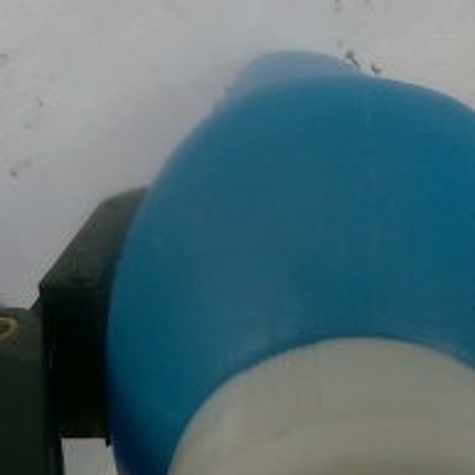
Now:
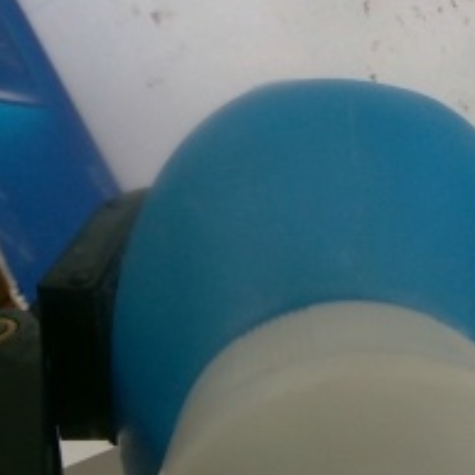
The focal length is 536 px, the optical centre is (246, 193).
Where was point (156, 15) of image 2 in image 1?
out of view
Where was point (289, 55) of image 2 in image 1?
[205, 62]
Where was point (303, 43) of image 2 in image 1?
[222, 36]
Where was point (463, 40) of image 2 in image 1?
out of view
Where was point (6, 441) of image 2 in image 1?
on the gripper
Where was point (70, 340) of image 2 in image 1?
on the gripper
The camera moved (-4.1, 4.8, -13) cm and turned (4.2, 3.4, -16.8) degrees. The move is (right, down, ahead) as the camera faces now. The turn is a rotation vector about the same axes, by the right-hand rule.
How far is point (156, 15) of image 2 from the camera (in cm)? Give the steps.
Same point in image 1: out of view, so can't triangulate
Depth by eye ≈ 33.5 cm
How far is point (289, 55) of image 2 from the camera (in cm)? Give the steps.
Same point in image 1: (205, 62)
Lens distortion: small
Without the rotation = (205, 62) rotated by (-4.2, -3.4, 16.8) degrees = (208, 91)
Shift in x = 208 - 289 = -81 px
Pixels from centre = 208 - 246 = -38 px
Depth = (focal length · move right - pixels from centre · move ahead) / shift = (536 · (-4.1) - (-38) · (-13)) / (-81) = (-2197.6 - 494) / (-81) = -2691.6 / (-81) = 33.2 cm
